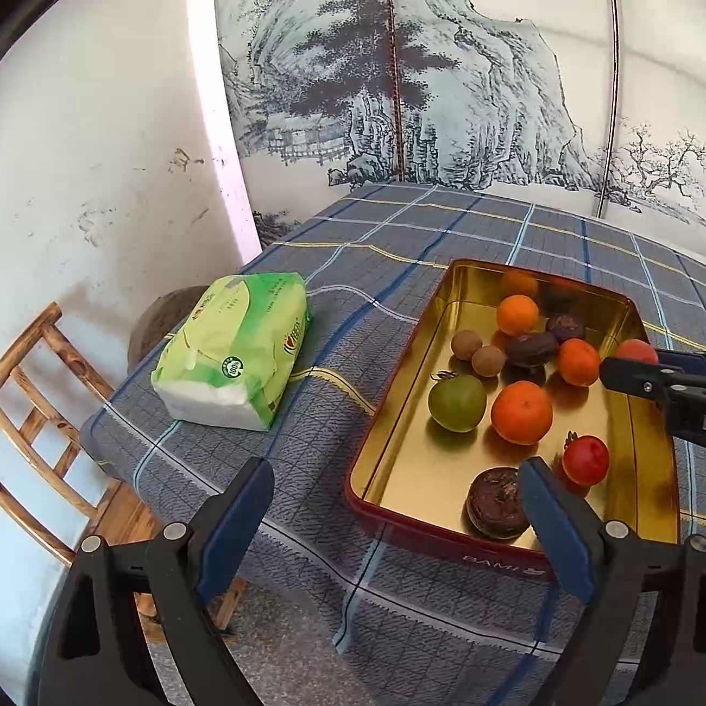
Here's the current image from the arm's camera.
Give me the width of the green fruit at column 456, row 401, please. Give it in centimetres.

I'd say 3.7 centimetres.

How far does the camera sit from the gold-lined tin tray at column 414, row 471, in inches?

I'd say 8.0 inches.

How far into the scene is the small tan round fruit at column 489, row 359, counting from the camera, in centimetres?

It's 24.2 centimetres away.

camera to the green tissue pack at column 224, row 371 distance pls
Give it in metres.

Its depth is about 0.212 metres.

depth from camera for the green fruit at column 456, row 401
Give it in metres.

Looks like 0.202 metres.

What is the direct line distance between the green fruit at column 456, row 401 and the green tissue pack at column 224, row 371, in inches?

Roughly 6.2 inches in a straight line.

